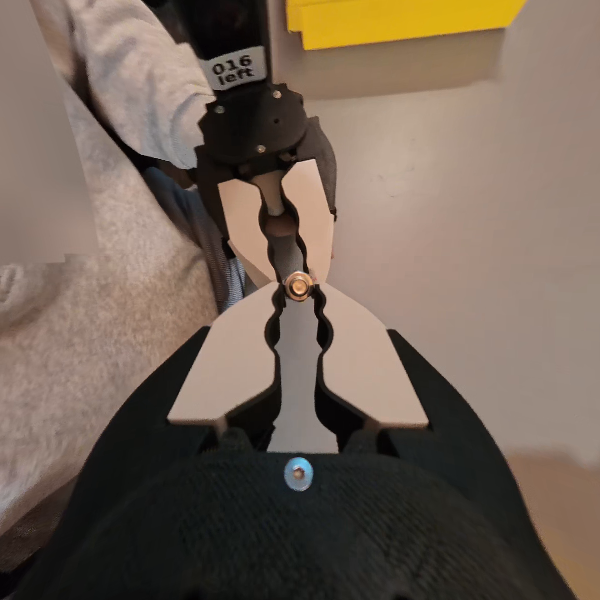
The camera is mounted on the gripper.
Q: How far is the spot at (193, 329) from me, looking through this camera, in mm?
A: 272 millimetres
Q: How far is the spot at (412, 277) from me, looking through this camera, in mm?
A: 278 millimetres
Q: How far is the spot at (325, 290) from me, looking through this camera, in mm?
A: 121 millimetres
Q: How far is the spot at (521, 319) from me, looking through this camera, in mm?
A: 263 millimetres
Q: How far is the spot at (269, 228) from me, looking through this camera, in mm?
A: 226 millimetres
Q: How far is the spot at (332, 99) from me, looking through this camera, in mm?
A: 326 millimetres
